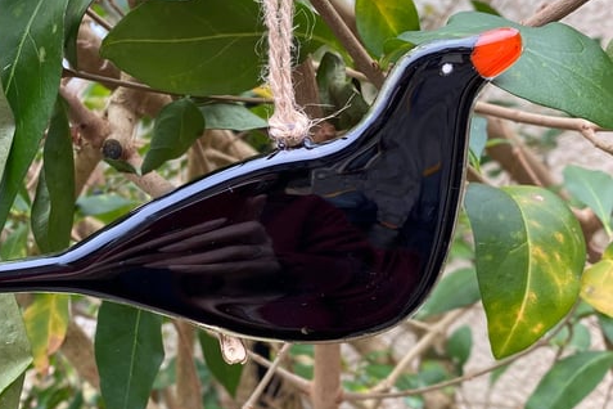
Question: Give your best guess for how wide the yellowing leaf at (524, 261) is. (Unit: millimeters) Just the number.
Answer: 25

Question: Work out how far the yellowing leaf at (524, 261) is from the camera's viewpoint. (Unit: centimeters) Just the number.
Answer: 26.4

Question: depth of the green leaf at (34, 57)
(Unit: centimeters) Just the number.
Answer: 23.6

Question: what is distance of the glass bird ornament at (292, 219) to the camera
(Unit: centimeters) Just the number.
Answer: 20.7

